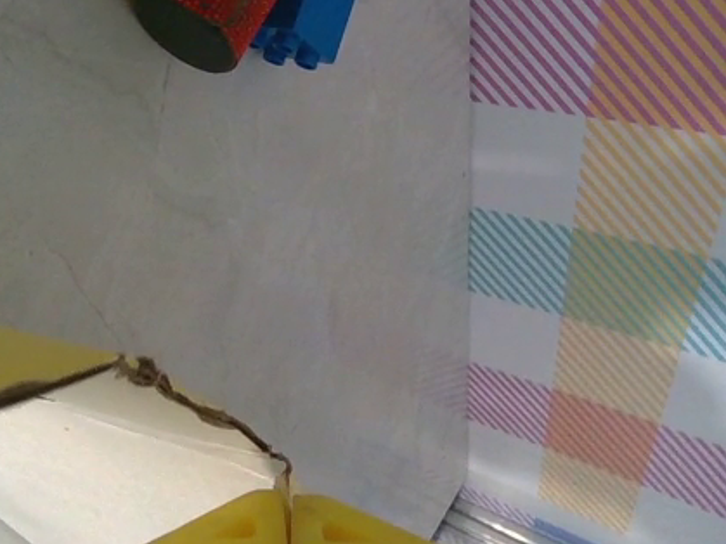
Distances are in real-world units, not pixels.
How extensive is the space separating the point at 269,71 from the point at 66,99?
0.336 feet

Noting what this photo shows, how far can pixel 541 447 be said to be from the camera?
681mm

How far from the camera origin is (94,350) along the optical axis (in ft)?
0.792

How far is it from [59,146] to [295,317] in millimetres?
177

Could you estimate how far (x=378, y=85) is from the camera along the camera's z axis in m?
0.369

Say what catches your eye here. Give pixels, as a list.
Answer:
- box [90, 453]

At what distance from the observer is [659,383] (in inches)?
21.94

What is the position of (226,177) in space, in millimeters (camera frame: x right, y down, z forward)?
(-57, -39, 281)

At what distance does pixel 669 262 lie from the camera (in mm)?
488

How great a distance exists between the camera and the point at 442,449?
66.3 cm

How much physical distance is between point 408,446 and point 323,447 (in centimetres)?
15.8

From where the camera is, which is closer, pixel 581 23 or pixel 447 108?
pixel 581 23

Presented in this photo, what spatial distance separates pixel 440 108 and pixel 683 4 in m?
0.141

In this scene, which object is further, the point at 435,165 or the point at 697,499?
the point at 697,499

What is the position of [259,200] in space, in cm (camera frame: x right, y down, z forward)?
(-4.7, -3.2, 30.4)

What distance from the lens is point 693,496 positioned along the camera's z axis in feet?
2.010

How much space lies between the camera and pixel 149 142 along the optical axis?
23.8 centimetres

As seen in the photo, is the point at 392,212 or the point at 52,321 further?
the point at 392,212
